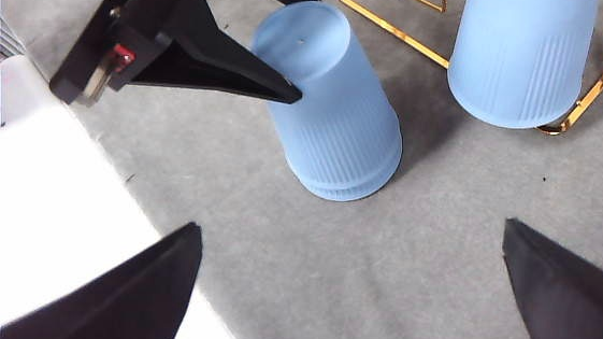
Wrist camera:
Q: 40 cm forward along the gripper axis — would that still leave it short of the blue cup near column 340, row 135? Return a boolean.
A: False
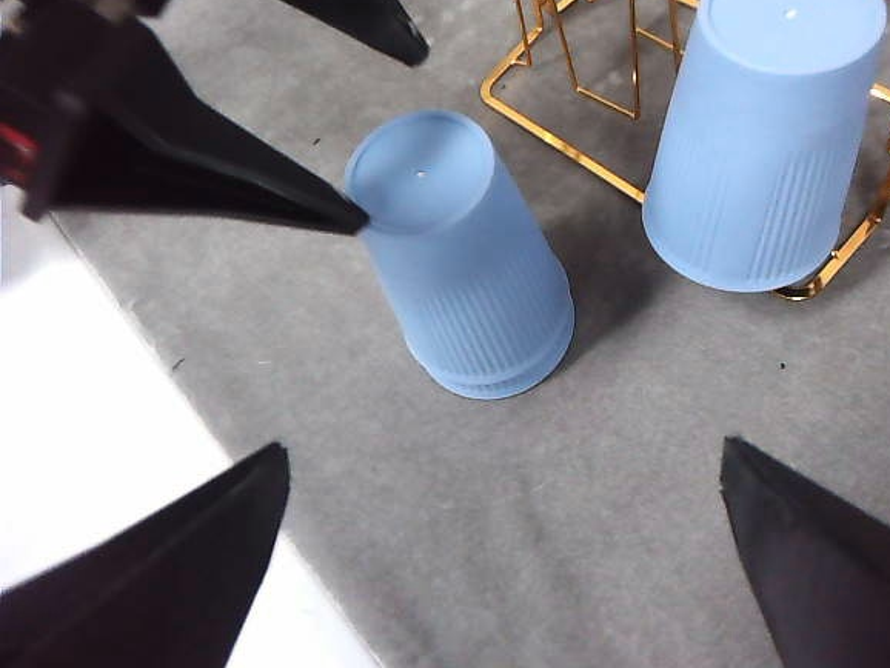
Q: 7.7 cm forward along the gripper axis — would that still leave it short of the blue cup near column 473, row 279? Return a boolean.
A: True
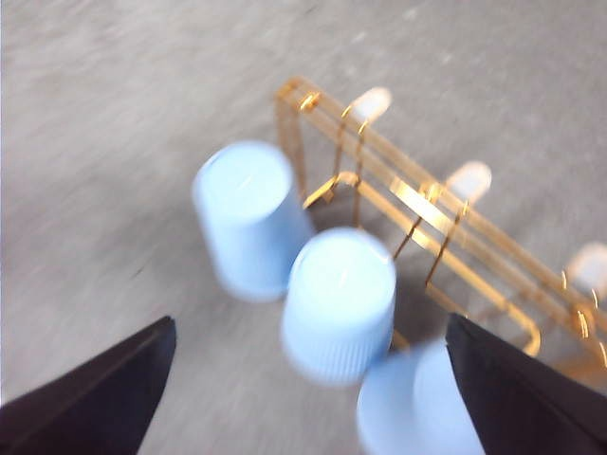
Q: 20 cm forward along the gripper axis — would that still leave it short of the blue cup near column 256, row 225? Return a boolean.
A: False
